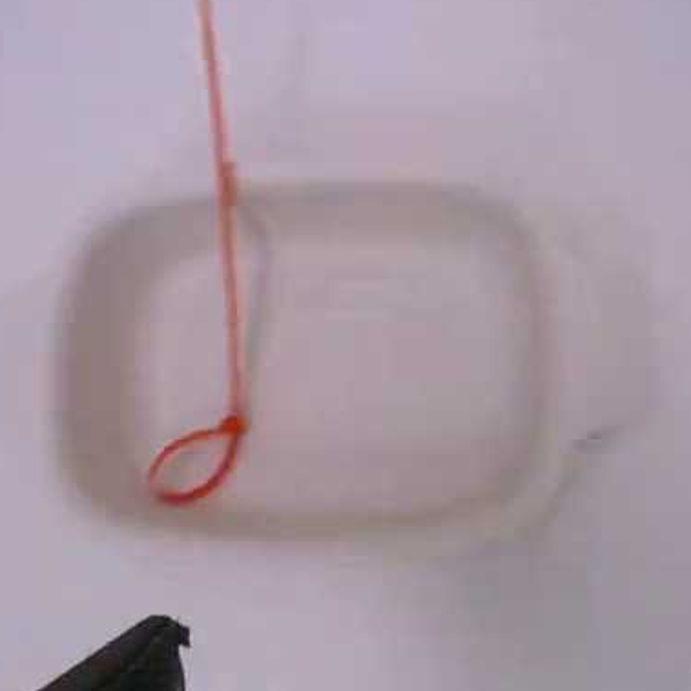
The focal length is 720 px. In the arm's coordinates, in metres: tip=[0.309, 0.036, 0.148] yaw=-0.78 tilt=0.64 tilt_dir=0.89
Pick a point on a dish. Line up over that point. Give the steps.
Dish: at (587, 361)
Going straight down, the gripper lands at: (487, 566)
Offset right in the picture: about 0.038 m
Offset up in the picture: about 0.071 m
Picture right, in the arm's axes = (cos(yaw), sin(yaw)) = (cos(-0.78), sin(-0.78)) = (0.711, -0.703)
Picture up, in the arm's axes = (-sin(yaw), cos(yaw)) = (0.703, 0.711)
Move = offset right * picture right + offset up * picture up = 0.038 * (0.711, -0.703) + 0.071 * (0.703, 0.711) = (0.077, 0.024) m
Goal = tip + move = (0.309, 0.036) + (0.077, 0.024) = (0.386, 0.060) m
Distance to move = sqrt(0.077^2 + 0.024^2) = 0.081 m
Lined up to begin with (within 0.02 m)? 0.081 >= 0.02, so no
